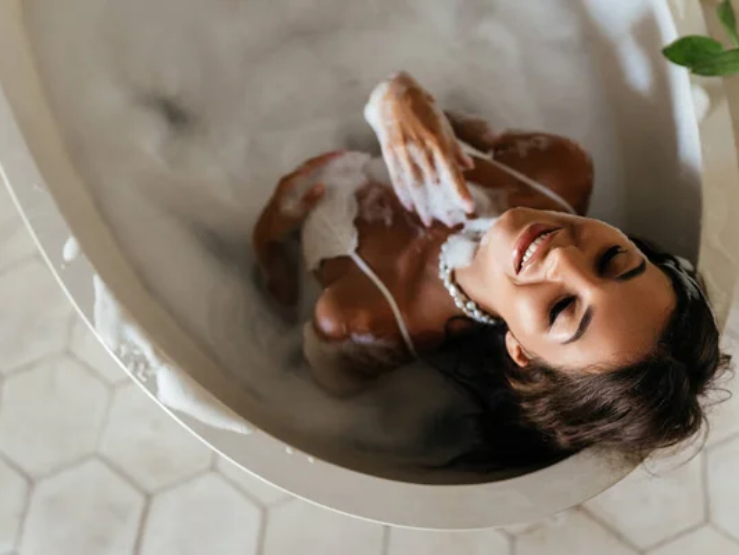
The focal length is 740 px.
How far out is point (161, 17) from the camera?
1175 mm

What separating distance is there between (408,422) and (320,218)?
0.33m

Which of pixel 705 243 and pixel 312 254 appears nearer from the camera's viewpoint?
pixel 705 243

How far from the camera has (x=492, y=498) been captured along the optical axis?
0.79 metres

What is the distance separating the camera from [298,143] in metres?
1.23

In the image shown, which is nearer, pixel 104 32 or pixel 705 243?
pixel 705 243

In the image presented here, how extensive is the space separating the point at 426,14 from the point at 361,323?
62 cm

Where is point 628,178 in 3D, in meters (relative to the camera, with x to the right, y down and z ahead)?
(0.40, -0.15, 1.13)

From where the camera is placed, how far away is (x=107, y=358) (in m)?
1.22

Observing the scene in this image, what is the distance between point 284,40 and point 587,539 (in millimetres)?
946

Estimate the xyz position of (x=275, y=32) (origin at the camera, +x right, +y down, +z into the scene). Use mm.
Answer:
(-161, -419, 1258)

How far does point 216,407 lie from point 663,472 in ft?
2.37

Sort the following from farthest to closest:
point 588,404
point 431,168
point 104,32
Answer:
point 104,32
point 431,168
point 588,404

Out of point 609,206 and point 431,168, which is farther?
point 609,206

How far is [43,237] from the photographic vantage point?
835 millimetres

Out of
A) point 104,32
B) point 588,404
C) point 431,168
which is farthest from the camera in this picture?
point 104,32

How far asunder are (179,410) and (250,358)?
246 mm

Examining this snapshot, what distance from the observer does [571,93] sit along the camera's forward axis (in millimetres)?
1198

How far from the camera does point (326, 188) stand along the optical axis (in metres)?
1.03

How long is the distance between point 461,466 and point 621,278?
371 mm

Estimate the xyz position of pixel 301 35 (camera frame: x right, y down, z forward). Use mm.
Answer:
(-117, -416, 1264)

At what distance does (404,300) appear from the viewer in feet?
3.08

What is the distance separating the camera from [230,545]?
3.75 feet
